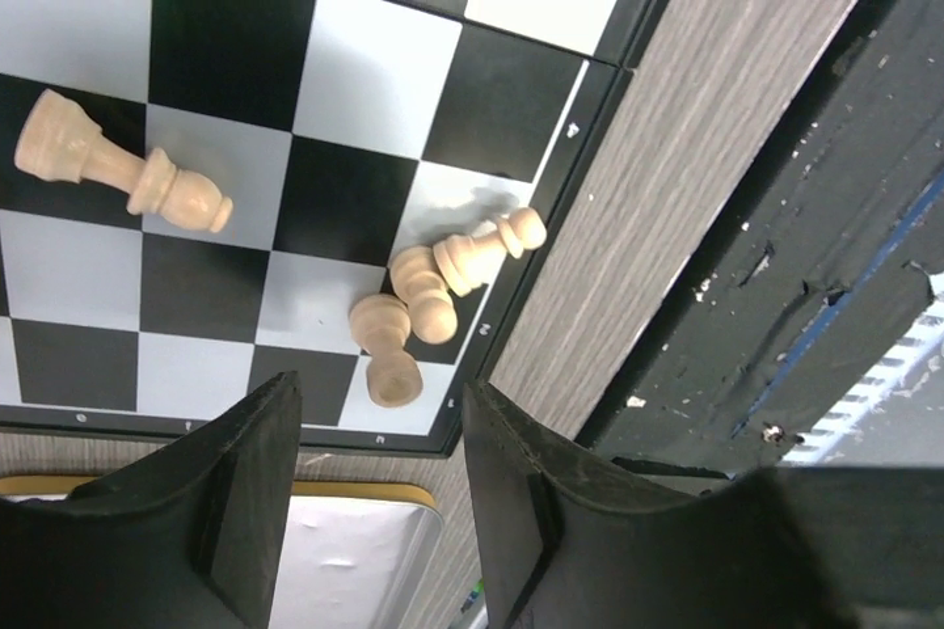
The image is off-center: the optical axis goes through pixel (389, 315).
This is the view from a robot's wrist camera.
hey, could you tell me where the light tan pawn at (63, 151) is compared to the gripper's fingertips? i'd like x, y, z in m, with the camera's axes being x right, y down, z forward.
[-0.061, -0.051, -0.038]
